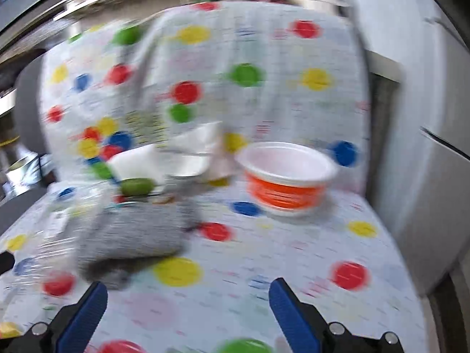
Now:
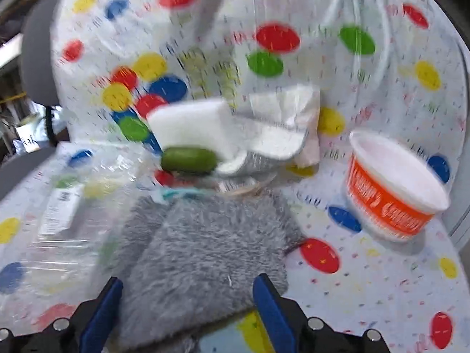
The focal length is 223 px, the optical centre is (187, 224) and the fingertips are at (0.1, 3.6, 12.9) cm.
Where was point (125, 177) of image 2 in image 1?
[97, 202]
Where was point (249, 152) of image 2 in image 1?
[169, 176]
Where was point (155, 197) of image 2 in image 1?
[111, 209]
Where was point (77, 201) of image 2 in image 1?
[67, 217]
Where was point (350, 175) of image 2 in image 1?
[248, 177]
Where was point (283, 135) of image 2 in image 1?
[195, 160]
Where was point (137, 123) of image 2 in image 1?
[102, 166]
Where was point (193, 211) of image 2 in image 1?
[128, 212]
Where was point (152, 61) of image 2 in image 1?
[109, 121]
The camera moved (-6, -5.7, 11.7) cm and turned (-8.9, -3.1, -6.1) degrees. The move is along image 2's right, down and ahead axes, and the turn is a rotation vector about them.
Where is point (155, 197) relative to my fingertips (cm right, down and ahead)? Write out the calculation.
In image 1: (111, 209)
Lens distortion: too large to triangulate
Depth ≈ 18.0 cm
Right of the camera = (x - centre x) · depth / focal length = (155 - 187) · 18.0 / 223 = -2.6 cm
Down from the camera = (y - centre y) · depth / focal length = (197 - 224) · 18.0 / 223 = -2.2 cm
From the fingertips = (right, down, depth) - fingertips = (-2.6, -2.2, 18.0) - (0.1, 3.6, 12.9) = (-2.7, -5.8, 5.1) cm
Between the fingers? no
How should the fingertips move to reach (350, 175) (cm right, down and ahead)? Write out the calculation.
In image 1: (248, 177)
Lens distortion: too large to triangulate
Depth ≈ 18.9 cm
Right of the camera ≈ 17.8 cm
Down from the camera ≈ -5.3 cm
From the fingertips = (right, down, depth) - fingertips = (17.8, -5.3, 18.9) - (0.1, 3.6, 12.9) = (17.7, -8.9, 6.0) cm
Between the fingers? no
